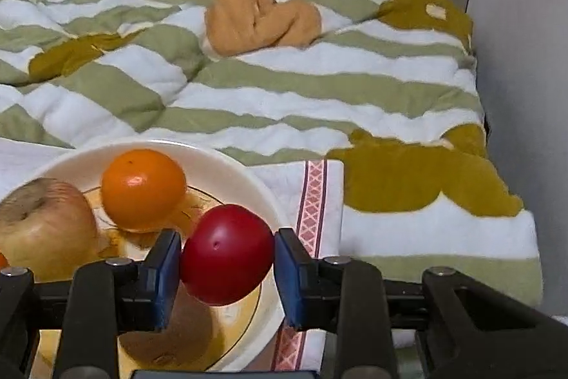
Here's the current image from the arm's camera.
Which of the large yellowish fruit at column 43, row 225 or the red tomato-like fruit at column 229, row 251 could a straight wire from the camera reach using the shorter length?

the red tomato-like fruit

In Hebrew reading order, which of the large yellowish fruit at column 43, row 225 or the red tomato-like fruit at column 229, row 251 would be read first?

the red tomato-like fruit

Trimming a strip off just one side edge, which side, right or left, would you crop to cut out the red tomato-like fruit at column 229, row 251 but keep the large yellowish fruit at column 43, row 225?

right

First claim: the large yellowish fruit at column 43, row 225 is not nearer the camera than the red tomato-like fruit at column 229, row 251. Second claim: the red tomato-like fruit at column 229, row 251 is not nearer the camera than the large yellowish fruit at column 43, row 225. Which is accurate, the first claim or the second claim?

the first claim

